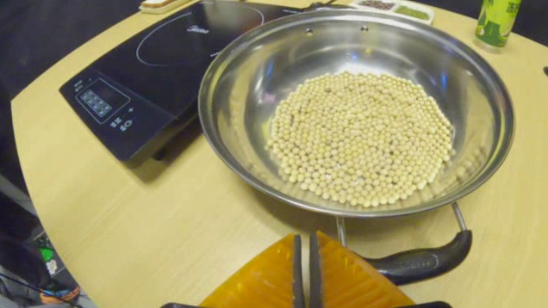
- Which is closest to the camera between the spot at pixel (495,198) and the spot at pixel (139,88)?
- the spot at pixel (495,198)
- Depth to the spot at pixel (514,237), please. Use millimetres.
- approximately 163 mm
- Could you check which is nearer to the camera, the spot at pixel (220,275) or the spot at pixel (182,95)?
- the spot at pixel (220,275)
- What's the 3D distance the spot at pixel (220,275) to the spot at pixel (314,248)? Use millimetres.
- approximately 112 mm
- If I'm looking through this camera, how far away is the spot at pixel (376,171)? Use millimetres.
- approximately 230 mm
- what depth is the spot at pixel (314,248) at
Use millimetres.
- approximately 131 mm
